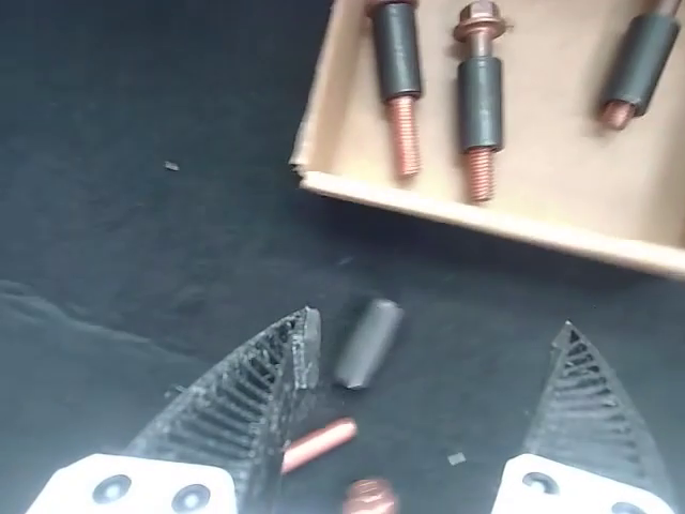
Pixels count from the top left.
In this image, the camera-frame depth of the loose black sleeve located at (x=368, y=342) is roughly 203 mm.
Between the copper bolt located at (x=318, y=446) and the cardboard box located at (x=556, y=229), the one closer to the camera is the cardboard box.
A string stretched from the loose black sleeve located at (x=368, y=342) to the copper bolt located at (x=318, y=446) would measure 49 mm.
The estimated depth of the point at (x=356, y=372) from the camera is 202 mm.
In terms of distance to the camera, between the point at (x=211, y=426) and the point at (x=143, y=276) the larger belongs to the point at (x=143, y=276).
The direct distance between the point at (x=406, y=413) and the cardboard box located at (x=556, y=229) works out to 101 mm.
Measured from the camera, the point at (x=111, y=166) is 222 mm away.
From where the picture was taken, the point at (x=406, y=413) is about 212 mm away.
